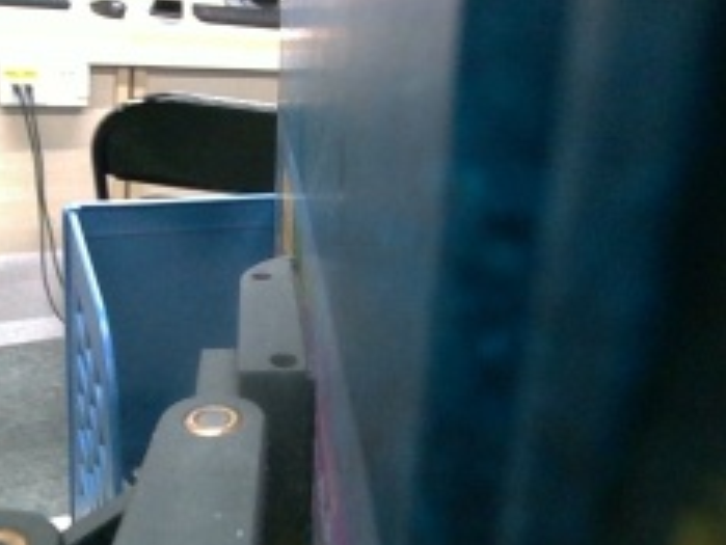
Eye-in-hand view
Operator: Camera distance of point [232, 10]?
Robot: Approx. 165.7 centimeters.
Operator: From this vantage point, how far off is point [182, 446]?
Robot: Approx. 7.3 centimeters.
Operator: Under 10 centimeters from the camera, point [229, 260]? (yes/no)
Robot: No.
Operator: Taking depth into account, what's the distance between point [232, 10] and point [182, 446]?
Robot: Approx. 175.0 centimeters.
